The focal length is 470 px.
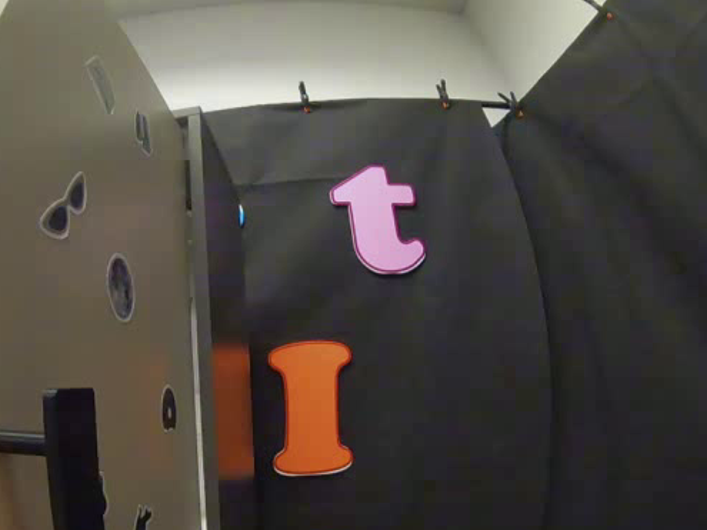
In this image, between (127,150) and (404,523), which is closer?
(127,150)

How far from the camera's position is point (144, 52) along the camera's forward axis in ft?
6.73

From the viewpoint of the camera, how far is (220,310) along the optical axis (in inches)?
18.93

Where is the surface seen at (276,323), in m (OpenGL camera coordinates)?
(-0.152, -0.132, -0.891)

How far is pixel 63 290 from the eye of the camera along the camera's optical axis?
184 millimetres

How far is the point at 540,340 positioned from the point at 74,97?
0.94 meters

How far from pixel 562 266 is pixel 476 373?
1.051 ft

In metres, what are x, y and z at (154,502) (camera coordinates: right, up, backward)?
(-0.130, -0.188, -0.257)

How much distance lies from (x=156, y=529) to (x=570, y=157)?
1.05 meters

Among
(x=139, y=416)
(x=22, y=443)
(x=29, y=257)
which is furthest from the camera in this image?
(x=139, y=416)

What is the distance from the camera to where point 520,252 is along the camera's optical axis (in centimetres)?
98.9

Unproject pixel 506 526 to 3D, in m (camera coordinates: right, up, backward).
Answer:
(0.369, -0.569, -0.781)

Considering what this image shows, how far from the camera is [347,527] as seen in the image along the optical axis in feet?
2.53

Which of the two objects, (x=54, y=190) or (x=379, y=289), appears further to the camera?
(x=379, y=289)

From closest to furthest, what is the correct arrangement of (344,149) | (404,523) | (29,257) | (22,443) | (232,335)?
1. (22,443)
2. (29,257)
3. (232,335)
4. (404,523)
5. (344,149)

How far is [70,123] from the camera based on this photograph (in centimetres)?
21.2

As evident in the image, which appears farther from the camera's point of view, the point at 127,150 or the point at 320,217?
the point at 320,217

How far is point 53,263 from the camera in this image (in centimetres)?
17.8

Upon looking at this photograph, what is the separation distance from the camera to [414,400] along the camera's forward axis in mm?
871

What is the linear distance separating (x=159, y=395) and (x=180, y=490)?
106 millimetres

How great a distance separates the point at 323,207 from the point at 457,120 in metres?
0.47

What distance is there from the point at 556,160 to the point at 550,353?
18.47 inches

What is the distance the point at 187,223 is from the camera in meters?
0.48
